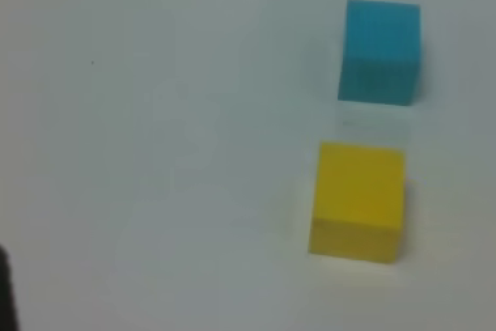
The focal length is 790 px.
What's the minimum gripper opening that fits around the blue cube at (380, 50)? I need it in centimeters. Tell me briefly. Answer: The span of the blue cube at (380, 50) from edge to edge is 3.9 cm.
